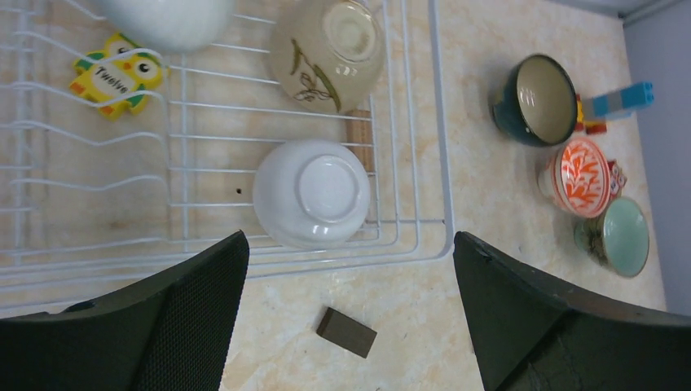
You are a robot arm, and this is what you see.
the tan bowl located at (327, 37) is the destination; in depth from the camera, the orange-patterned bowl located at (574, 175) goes closer
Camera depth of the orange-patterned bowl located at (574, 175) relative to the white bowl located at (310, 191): farther.
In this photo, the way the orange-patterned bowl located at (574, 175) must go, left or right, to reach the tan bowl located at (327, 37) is left.
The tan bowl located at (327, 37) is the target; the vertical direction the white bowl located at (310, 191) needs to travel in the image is up.
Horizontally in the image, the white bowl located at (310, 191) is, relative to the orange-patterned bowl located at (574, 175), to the left.
